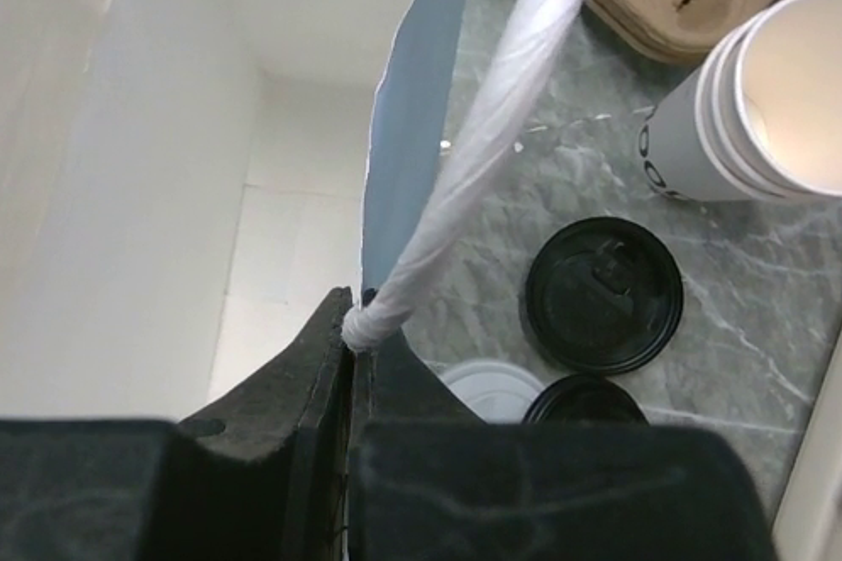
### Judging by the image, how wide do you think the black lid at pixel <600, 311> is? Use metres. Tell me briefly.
Best guess: 0.090 m.

